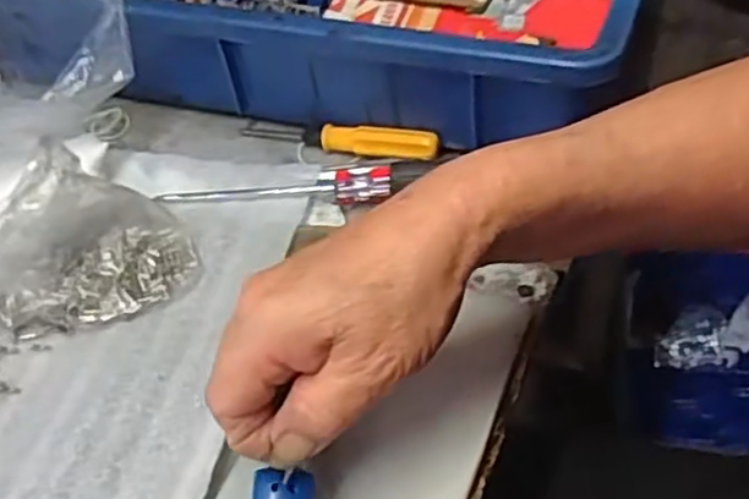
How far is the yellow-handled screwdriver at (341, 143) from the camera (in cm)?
45.9
